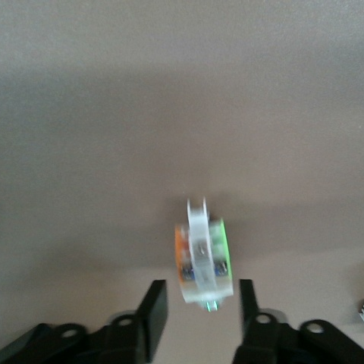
1. The distance from the gripper fingertips to the small white switch block at (201, 261) is what?
My estimate: 20 mm.
